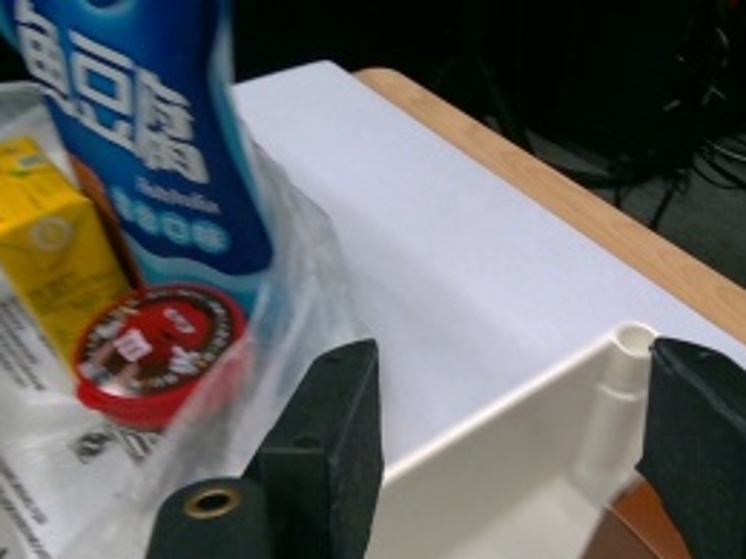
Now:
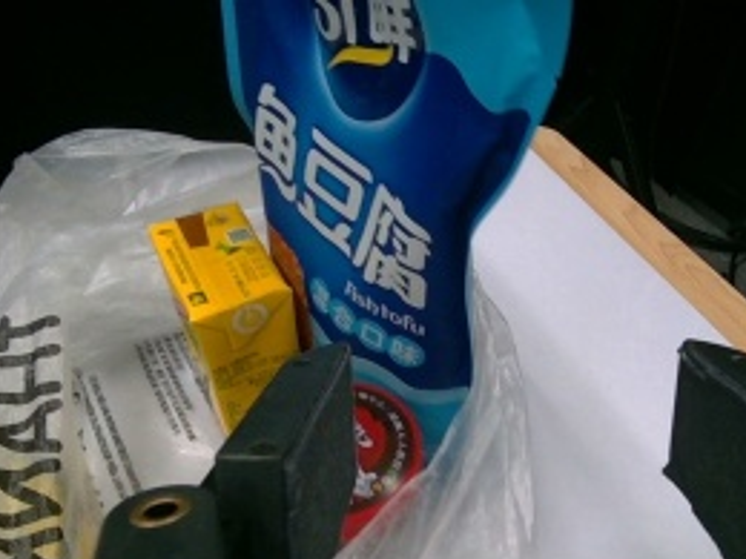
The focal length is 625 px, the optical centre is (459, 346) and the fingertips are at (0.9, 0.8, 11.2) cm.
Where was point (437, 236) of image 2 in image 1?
[193, 97]
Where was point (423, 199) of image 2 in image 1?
[170, 63]
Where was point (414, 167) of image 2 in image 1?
[157, 35]
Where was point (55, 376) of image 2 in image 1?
out of view
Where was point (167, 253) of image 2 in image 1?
out of view
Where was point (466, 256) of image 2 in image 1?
[222, 111]
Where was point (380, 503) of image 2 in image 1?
[205, 376]
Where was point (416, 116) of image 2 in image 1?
out of view
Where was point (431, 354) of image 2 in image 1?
[233, 231]
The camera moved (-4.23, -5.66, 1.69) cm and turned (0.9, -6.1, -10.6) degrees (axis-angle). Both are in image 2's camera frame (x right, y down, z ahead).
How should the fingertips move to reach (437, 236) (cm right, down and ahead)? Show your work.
In image 1: (193, 97)
Lens distortion: small
Without the rotation = (193, 97) rotated by (-0.9, 6.1, 10.6) degrees = (316, 80)
Shift in y = 80 − 236 = -156 px
Pixels from centre = 80 − 346 = -266 px
Depth = (focal length × move down − pixels from centre × move ahead) / shift = (625 × (-5.66) − (-266) × 1.69) / (-156) = (-3537.5 − (-449.54)) / (-156) = -3087.96 / (-156) = 19.8 cm
Right of the camera = (x − centre x) × depth / focal length = (437 − 459) × 19.8 / 625 = -0.7 cm
Down from the camera = (y − centre y) × depth / focal length = (236 − 346) × 19.8 / 625 = -3.5 cm
Offset = (right, down, depth) − fingertips = (-0.7, -3.5, 19.8) − (0.9, 0.8, 11.2) = (-1.6, -4.3, 8.6) cm
Is that point where the fingertips would close? no
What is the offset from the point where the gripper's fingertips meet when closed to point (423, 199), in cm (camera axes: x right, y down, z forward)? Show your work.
In image 1: (170, 63)
Lens distortion: small
Without the rotation = (170, 63) rotated by (-0.9, 6.1, 10.6) degrees = (301, 45)
Shift in y = 45 − 199 = -154 px
Pixels from centre = 45 − 346 = -301 px
Depth = (focal length × move down − pixels from centre × move ahead) / shift = (625 × (-5.66) − (-301) × 1.69) / (-154) = (-3537.5 − (-508.69)) / (-154) = -3028.81 / (-154) = 19.7 cm
Right of the camera = (x − centre x) × depth / focal length = (423 − 459) × 19.7 / 625 = -1.1 cm
Down from the camera = (y − centre y) × depth / focal length = (199 − 346) × 19.7 / 625 = -4.6 cm
Offset = (right, down, depth) − fingertips = (-1.1, -4.6, 19.7) − (0.9, 0.8, 11.2) = (-2.0, -5.4, 8.5) cm
Is that point where the fingertips would close? no
